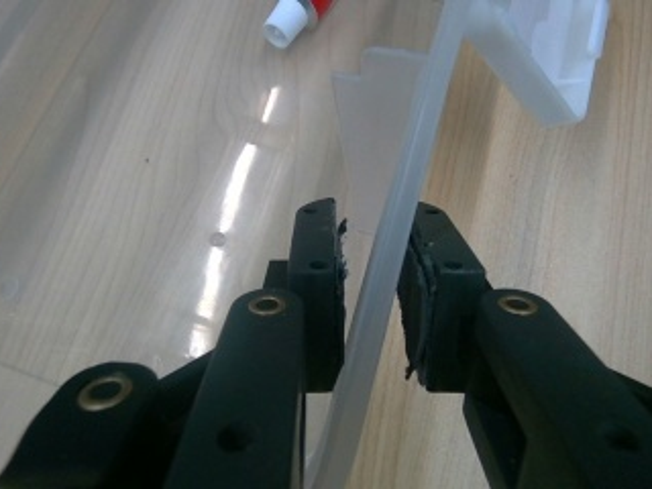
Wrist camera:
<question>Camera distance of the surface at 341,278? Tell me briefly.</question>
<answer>Around 8.7 cm.</answer>
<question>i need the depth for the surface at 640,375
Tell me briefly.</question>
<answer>Depth: 14.8 cm.</answer>
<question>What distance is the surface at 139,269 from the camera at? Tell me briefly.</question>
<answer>Somewhere near 18.1 cm.</answer>
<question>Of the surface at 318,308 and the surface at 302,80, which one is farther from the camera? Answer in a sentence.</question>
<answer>I'd go with the surface at 302,80.</answer>
